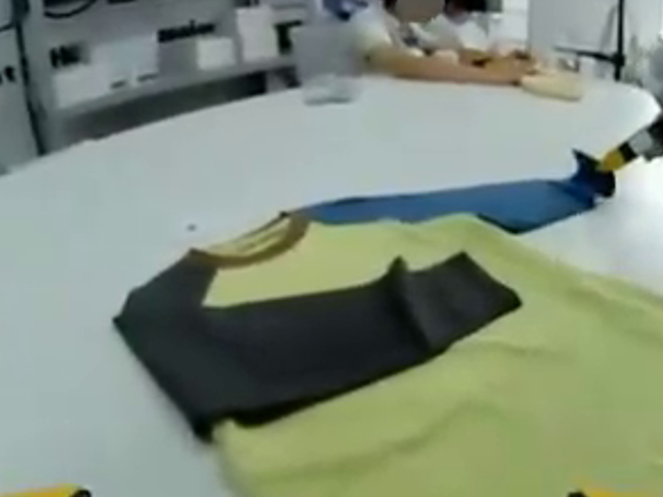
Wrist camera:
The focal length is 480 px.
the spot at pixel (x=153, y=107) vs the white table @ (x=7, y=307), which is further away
Farther: the spot at pixel (x=153, y=107)
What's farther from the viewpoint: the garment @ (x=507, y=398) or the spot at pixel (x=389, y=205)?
The spot at pixel (x=389, y=205) sits farther back.
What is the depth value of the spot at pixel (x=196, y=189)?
63.5 centimeters, roughly.
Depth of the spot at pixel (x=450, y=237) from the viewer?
I'd say 46.2 centimeters.
